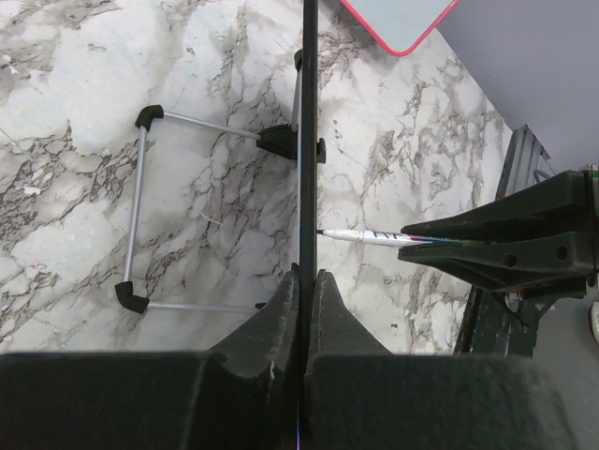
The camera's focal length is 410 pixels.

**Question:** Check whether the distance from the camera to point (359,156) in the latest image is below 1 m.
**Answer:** yes

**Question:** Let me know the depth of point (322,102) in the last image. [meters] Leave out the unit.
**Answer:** 0.452

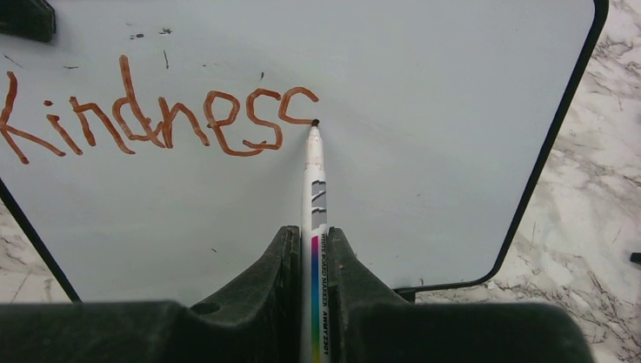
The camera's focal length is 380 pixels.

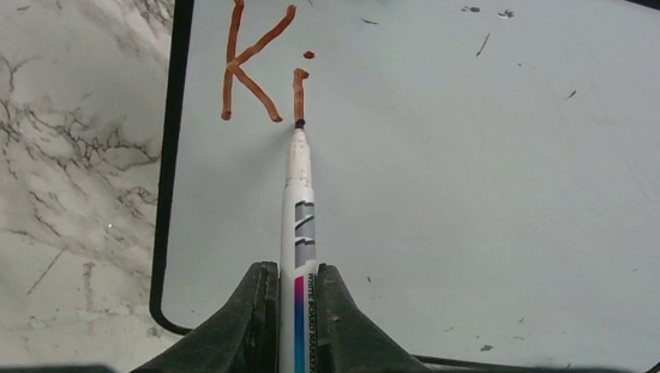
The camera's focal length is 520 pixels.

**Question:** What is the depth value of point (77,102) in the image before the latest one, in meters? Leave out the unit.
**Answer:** 0.170

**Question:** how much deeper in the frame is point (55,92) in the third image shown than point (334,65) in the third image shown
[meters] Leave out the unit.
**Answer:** 0.121

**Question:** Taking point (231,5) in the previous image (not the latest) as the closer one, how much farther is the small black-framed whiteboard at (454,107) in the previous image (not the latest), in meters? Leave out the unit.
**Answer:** 0.034

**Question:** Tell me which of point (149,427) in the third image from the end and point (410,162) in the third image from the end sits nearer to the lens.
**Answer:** point (149,427) in the third image from the end

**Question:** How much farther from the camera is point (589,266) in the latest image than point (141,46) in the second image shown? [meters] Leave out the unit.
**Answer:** 0.091

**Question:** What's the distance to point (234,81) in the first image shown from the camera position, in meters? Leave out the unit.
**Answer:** 0.390

